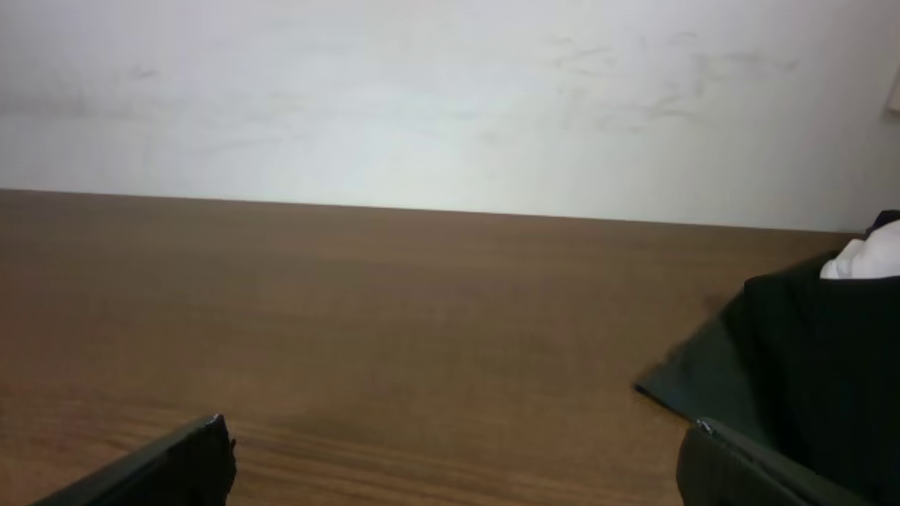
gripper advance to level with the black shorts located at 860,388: 18.9cm
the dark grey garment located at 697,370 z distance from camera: 36.0cm
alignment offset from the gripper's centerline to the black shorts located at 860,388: 27.3cm right; 13.8cm down
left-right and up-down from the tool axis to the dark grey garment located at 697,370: 18.1cm right; 15.0cm down
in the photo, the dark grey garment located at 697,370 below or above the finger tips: above
